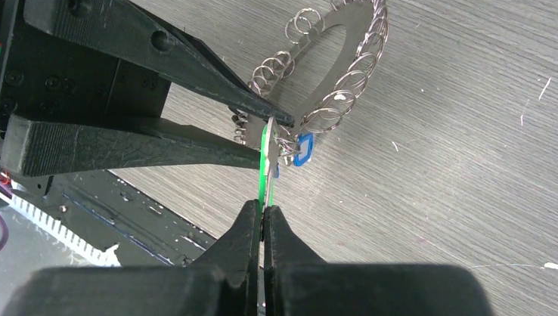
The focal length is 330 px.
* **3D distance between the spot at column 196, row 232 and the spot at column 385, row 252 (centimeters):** 19.9
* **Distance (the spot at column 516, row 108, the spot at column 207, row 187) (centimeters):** 28.3
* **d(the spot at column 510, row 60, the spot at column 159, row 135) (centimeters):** 26.3
